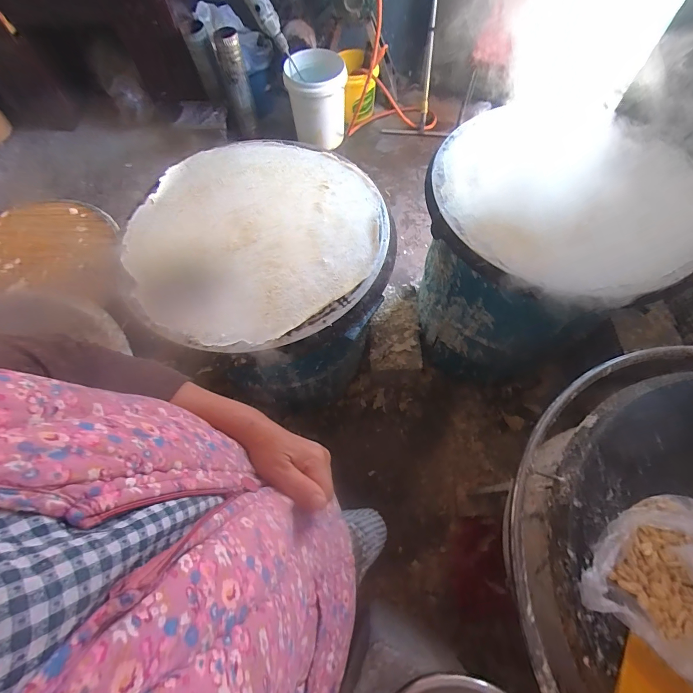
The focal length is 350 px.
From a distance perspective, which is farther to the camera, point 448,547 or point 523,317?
point 448,547

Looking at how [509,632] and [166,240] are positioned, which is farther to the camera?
[509,632]

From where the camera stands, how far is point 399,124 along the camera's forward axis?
213.7 cm

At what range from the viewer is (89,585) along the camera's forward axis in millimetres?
153

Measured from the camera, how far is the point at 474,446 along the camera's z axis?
136.3 cm

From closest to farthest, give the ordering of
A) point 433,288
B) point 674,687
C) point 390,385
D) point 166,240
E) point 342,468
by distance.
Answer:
1. point 674,687
2. point 166,240
3. point 433,288
4. point 342,468
5. point 390,385

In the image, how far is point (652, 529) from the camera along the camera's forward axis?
0.496 meters

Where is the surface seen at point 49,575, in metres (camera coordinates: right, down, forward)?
(-0.121, 0.093, 0.143)

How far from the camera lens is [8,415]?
18.7 centimetres

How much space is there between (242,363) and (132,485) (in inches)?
20.48

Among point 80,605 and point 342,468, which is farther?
point 342,468

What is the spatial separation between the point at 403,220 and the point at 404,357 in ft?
2.797

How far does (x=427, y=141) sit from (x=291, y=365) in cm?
177.6

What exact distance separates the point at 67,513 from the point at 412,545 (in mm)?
1226

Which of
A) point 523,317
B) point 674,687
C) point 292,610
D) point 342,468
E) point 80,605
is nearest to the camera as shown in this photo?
point 80,605

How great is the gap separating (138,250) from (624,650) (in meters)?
1.103

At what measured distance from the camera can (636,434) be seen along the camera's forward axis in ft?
1.843

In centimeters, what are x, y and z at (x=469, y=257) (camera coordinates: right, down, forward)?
(28.8, -21.0, 82.9)

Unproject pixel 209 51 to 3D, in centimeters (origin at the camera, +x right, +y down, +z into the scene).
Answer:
(-65.8, -142.0, 169.8)

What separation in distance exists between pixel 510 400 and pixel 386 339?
62.8 cm

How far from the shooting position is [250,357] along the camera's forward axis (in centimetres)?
71.0

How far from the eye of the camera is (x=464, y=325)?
1.084 m

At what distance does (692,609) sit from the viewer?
0.458 meters
